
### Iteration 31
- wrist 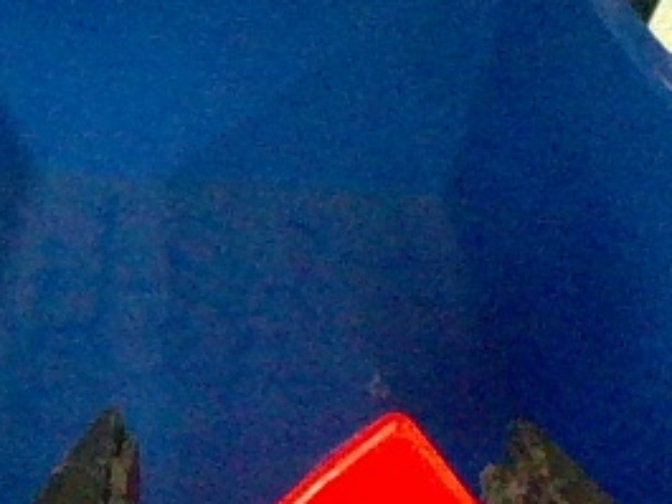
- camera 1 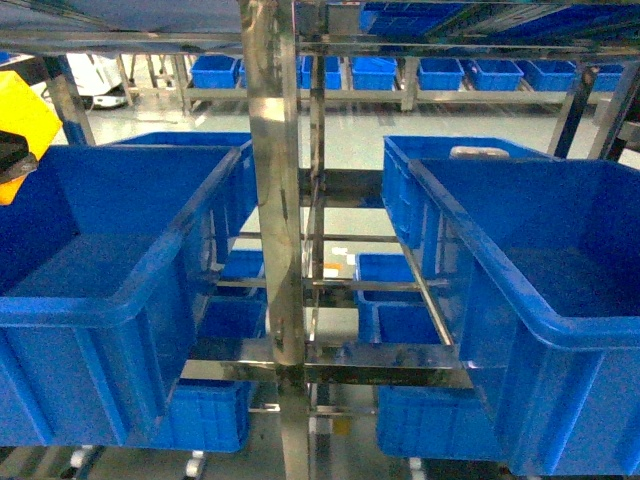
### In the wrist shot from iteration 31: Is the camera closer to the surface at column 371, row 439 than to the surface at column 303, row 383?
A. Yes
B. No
A. Yes

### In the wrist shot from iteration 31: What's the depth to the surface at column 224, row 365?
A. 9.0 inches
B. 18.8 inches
B. 18.8 inches


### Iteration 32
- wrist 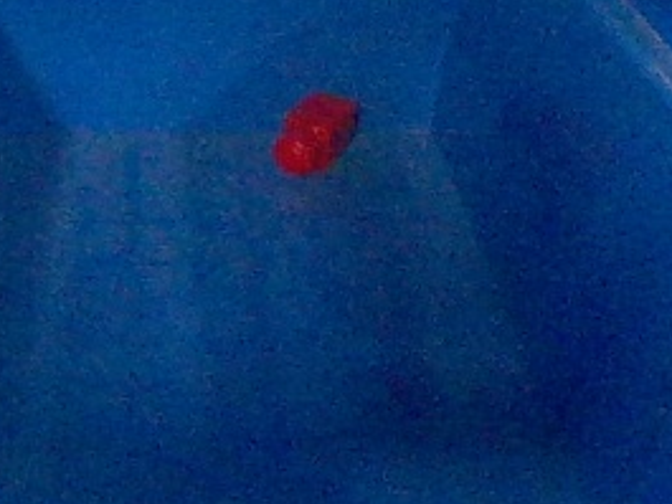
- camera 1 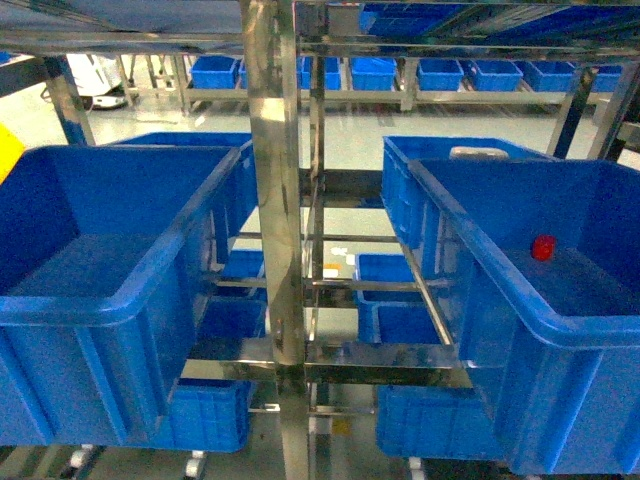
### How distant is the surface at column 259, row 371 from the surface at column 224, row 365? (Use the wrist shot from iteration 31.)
0.7 inches

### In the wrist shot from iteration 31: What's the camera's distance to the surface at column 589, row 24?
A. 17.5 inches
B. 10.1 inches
A. 17.5 inches

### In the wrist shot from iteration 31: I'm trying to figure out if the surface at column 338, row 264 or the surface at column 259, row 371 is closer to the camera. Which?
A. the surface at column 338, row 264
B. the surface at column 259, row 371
B. the surface at column 259, row 371

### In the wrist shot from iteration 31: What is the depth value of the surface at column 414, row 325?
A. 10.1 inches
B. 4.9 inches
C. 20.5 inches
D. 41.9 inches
C. 20.5 inches

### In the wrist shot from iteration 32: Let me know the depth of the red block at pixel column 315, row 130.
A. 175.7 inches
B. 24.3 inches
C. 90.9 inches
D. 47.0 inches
B. 24.3 inches

